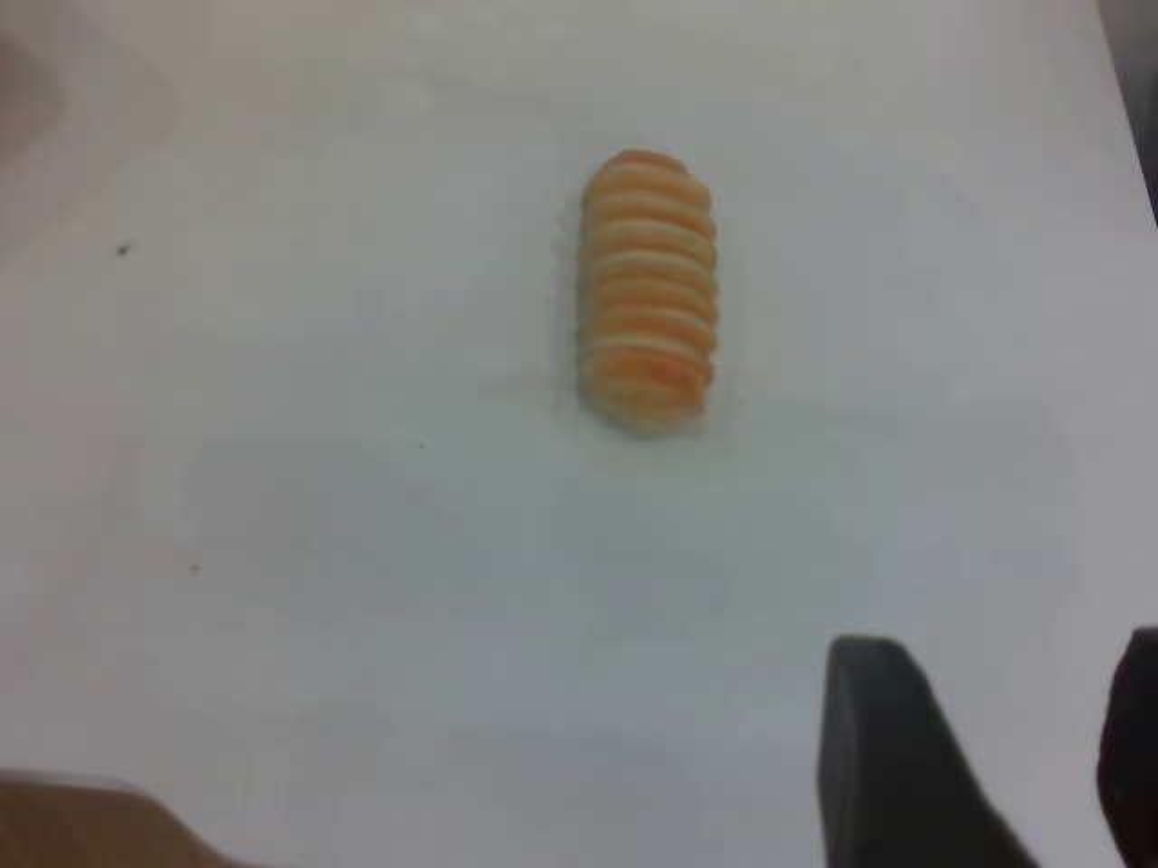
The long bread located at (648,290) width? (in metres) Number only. 0.064
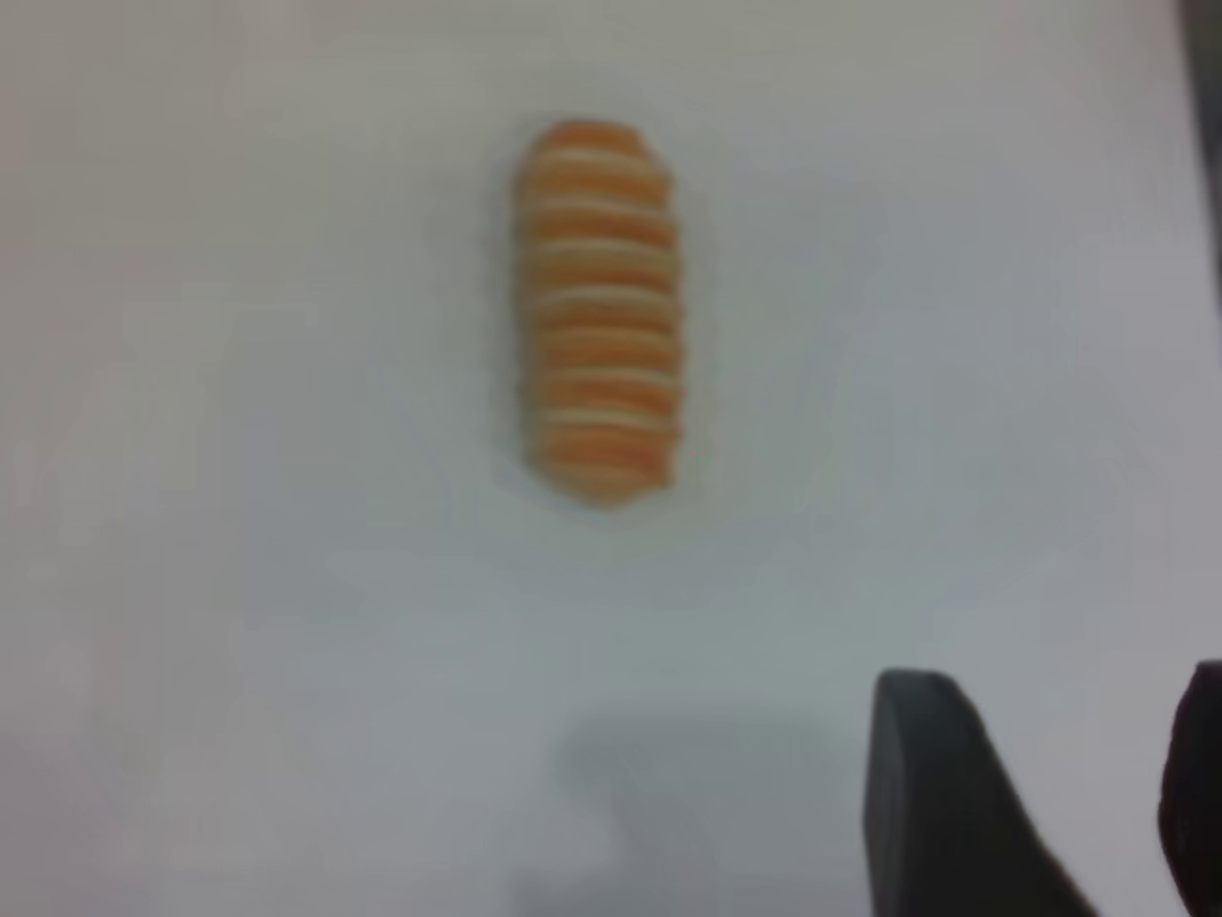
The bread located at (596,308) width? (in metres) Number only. 0.062
